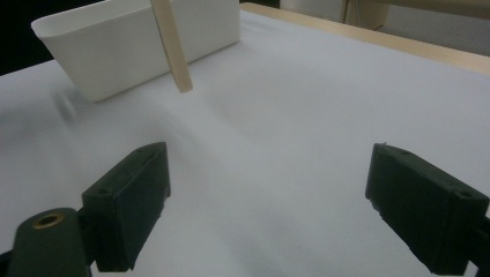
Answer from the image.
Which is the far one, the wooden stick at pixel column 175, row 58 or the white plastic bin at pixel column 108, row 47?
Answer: The white plastic bin
